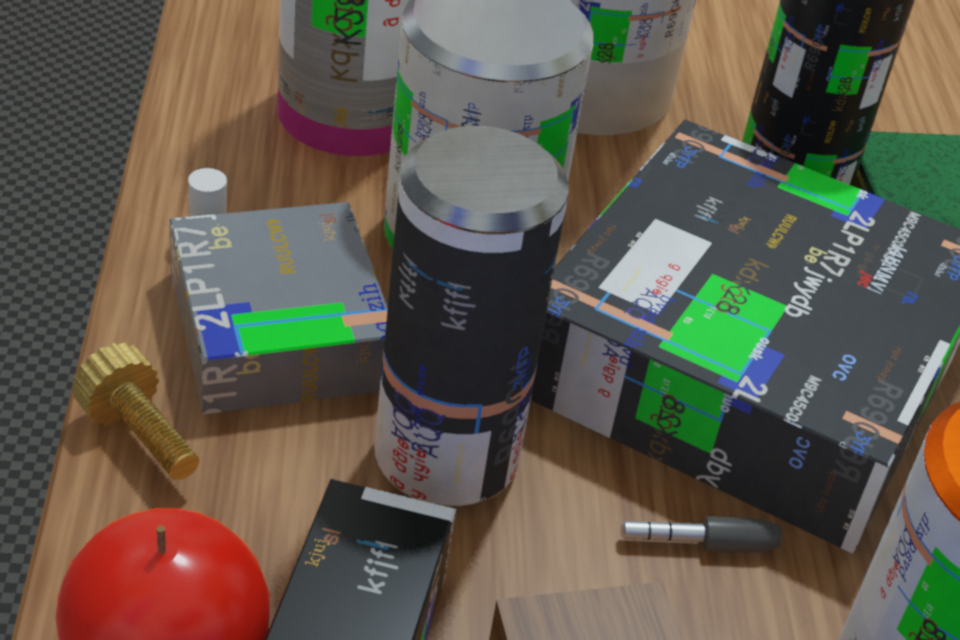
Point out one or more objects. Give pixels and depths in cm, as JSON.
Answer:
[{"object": "box", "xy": [278, 306], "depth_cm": 59.1}]

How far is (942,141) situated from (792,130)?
0.096m

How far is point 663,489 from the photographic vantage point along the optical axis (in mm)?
583

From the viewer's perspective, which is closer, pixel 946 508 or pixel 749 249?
pixel 946 508

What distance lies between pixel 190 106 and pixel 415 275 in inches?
10.62

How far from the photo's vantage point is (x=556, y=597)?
48.8cm

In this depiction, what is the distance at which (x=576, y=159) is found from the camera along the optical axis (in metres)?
0.730

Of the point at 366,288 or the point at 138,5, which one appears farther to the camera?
the point at 138,5

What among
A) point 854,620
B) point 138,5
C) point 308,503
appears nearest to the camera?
point 854,620

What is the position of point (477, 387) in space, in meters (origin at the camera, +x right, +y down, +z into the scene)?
(-0.001, 0.022, 0.520)

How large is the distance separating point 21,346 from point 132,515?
119.6 cm

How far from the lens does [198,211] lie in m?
0.642

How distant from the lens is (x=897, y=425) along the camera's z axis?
0.553 m

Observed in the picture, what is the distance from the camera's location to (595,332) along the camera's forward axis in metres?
0.572

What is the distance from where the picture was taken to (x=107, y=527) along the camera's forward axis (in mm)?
479

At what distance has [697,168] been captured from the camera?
2.145ft

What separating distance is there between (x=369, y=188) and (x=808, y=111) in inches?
7.56

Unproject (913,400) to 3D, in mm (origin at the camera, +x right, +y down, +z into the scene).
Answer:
(154, 29, 563)
